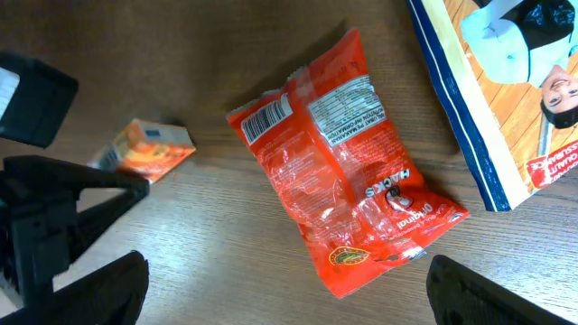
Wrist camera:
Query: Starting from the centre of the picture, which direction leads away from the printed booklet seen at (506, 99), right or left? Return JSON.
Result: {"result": "left"}
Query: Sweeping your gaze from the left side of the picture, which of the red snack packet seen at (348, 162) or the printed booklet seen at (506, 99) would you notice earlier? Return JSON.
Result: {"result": "the red snack packet"}
